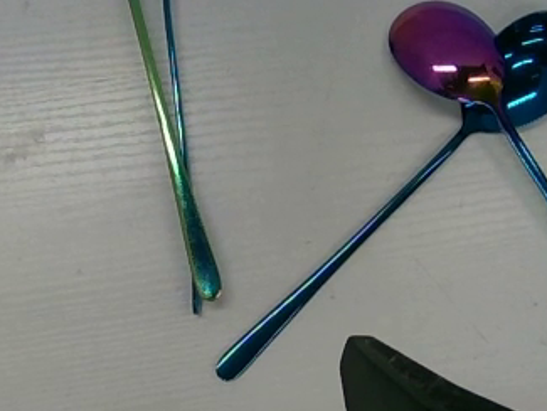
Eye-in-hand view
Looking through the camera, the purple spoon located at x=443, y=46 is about 29.3 centimeters away.
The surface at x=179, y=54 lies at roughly 29.9 centimeters from the camera.
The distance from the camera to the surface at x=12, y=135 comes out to 28.7 centimeters.
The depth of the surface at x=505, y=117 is 29.5 centimeters.
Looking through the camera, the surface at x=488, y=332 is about 29.9 centimeters away.
